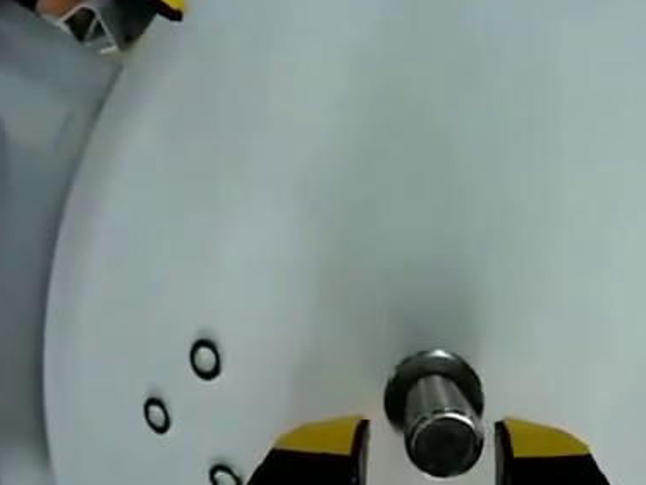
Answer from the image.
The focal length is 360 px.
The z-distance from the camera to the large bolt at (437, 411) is 7.2 centimeters.
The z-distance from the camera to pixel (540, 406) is 11.7 centimeters.
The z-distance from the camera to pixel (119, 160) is 19.8 centimeters.
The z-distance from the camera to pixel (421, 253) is 14.3 centimeters.
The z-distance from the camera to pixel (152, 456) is 15.6 centimeters.
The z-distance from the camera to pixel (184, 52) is 20.6 centimeters.
